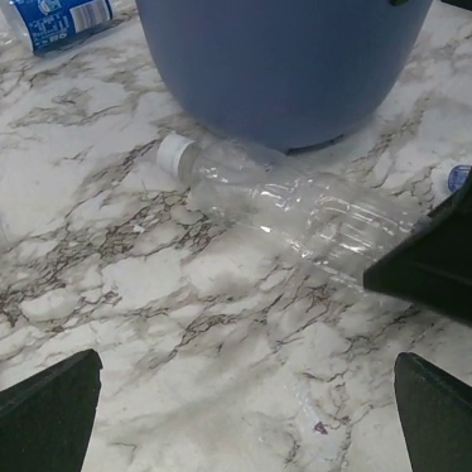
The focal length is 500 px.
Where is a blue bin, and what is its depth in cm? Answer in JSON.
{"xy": [283, 71], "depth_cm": 30.2}
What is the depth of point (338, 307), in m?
0.353
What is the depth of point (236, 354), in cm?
33.7
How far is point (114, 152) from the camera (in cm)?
39.9
